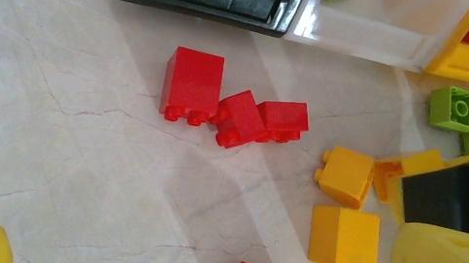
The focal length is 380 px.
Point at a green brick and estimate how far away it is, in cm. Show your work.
Pixel: (453, 105)
Edge pixels: (454, 86), (454, 130)
Span in the image = 130 - 86 = 44 px
Physical span ≈ 3.6 cm
Distance = focal length * physical span / span in the image = 380 * 3.6 / 44 = 31.1 cm
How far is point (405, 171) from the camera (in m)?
0.26
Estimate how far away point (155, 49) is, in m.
0.27
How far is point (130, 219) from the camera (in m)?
0.24
